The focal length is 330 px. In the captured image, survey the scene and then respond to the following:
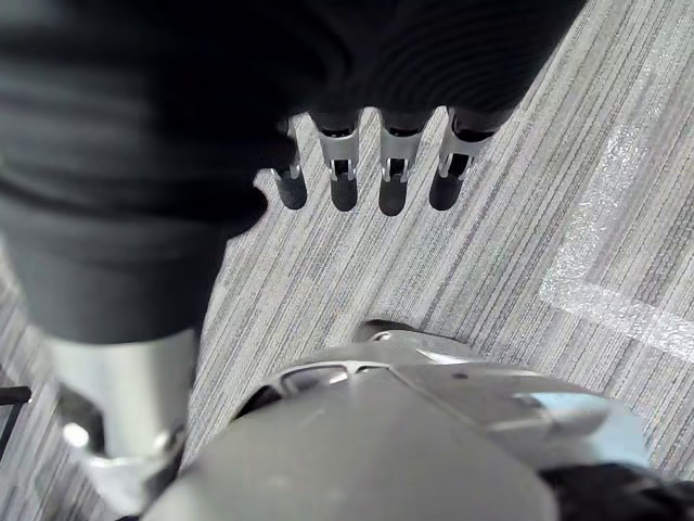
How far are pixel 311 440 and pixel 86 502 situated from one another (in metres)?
1.079

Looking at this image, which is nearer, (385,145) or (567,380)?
(385,145)

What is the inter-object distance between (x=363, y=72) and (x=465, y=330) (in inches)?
21.30

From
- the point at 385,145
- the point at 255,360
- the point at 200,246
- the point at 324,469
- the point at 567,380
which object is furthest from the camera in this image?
the point at 255,360

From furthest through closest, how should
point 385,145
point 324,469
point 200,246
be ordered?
1. point 385,145
2. point 324,469
3. point 200,246

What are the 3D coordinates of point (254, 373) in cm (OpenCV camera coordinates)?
(-17.3, 20.7, 67.4)

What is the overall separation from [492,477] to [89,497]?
3.603 ft

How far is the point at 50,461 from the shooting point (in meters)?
0.883

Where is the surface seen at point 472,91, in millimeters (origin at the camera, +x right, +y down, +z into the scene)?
(33, -44, 80)

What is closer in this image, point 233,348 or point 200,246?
point 200,246

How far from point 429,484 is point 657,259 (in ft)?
1.969

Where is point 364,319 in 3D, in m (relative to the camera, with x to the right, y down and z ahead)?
(0.050, 0.087, 0.613)

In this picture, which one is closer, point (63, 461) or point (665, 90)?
point (665, 90)

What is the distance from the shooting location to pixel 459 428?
0.095 metres

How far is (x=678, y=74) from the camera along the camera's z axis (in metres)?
0.494

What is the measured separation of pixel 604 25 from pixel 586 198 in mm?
313

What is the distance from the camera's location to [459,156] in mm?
140

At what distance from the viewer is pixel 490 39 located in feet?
0.209

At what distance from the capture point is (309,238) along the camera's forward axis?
2.271 ft

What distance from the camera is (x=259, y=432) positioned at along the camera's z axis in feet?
0.299

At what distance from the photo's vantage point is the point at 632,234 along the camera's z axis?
489mm

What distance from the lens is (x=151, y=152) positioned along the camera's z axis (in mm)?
47

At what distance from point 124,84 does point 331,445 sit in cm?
8.6
